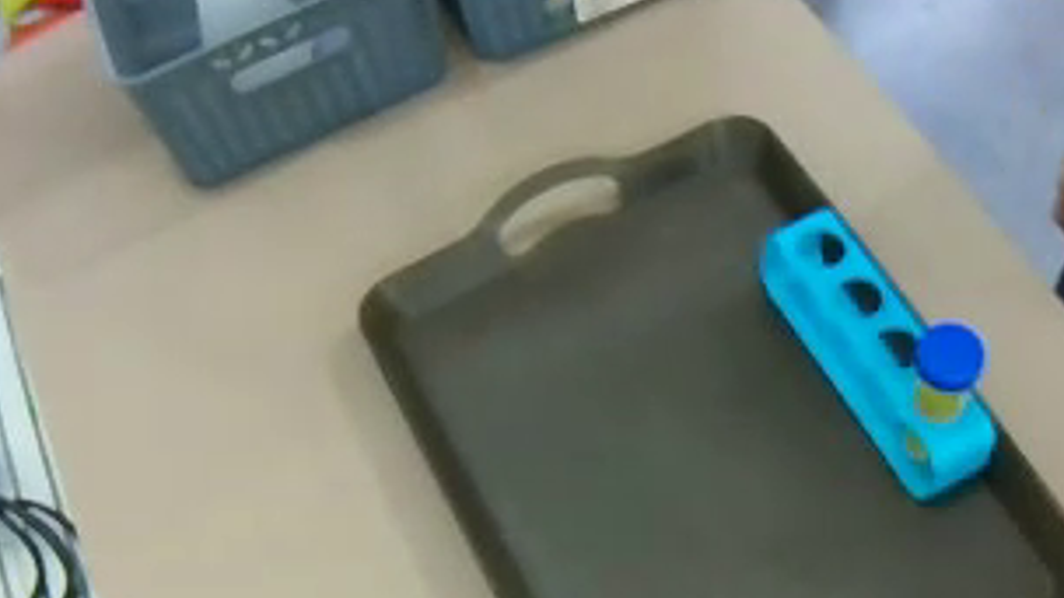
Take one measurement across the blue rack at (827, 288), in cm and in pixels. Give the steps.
True span ≈ 17.7 cm
Edges: (787, 228), (968, 481)
Apparent span = sqrt((968 - 787)^2 + (481 - 228)^2) = 311 px
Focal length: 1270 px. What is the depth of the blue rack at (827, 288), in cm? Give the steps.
Depth = focal length * true span / apparent span = 1270 * 17.7 / 311 = 72.3 cm
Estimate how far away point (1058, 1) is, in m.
2.079
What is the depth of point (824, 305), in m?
0.694
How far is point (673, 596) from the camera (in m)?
0.680
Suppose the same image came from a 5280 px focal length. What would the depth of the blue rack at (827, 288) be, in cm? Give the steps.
Depth = focal length * true span / apparent span = 5280 * 17.7 / 311 = 300.5 cm
